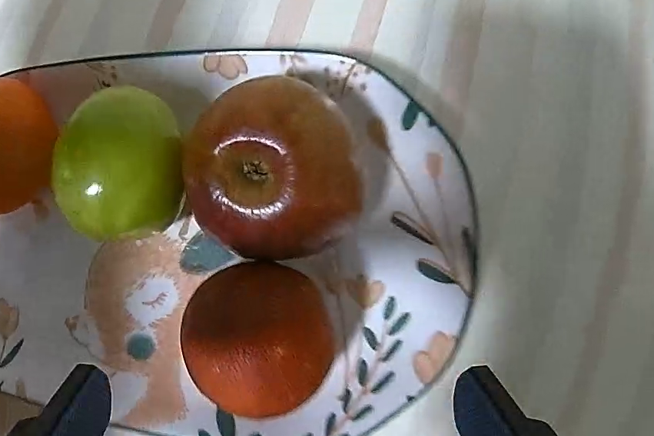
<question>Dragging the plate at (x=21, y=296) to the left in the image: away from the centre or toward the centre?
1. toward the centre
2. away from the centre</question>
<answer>2.</answer>
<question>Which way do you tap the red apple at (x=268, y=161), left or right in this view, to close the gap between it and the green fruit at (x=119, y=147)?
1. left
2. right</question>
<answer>1.</answer>
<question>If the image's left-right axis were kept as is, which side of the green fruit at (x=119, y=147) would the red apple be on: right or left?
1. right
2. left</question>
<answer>1.</answer>
